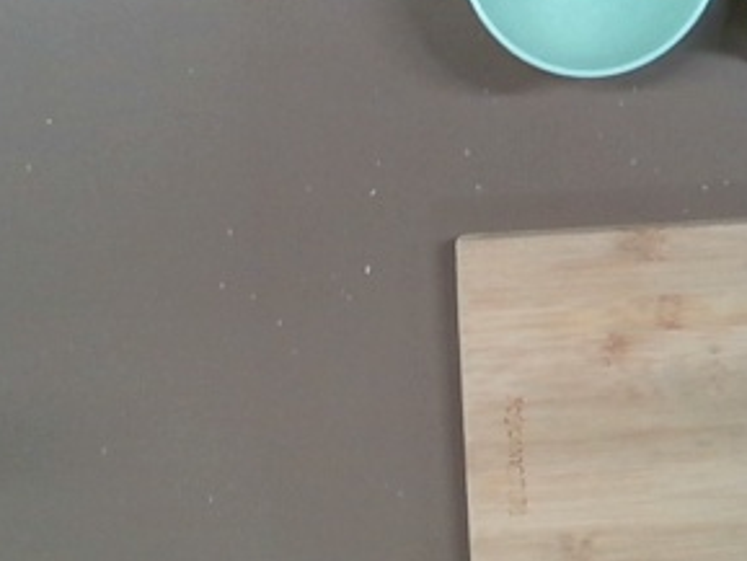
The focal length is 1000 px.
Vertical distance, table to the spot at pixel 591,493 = 1.5 cm
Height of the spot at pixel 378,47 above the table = 0.0 cm
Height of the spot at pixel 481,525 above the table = 1.5 cm
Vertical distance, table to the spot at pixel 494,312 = 1.6 cm
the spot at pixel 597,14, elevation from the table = 1.9 cm
